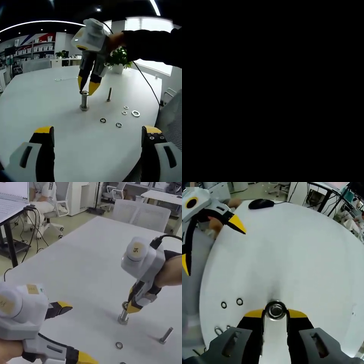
I want to know how far the large washer at [275, 310] is from the camera. Use centimetres.
Answer:
About 12.0 centimetres
Compute the depth of the point at [229, 237] in camera coordinates. Use centimetres.
Answer:
About 21.6 centimetres
Range to the point at [284, 282], in centimetres?
Answer:
About 19.3 centimetres
Find the distance between the point at [302, 297] and the camera. Use centimetres.
Answer:
About 18.8 centimetres
What's the depth of the point at [270, 331] in this frame, in centimetres?
Answer:
About 16.4 centimetres
What depth would a depth sensor at the camera report for the point at [329, 270], in centimetres?
Answer:
About 20.9 centimetres
please estimate depth for the point at [319, 261]
Use centimetres.
Answer:
About 21.3 centimetres
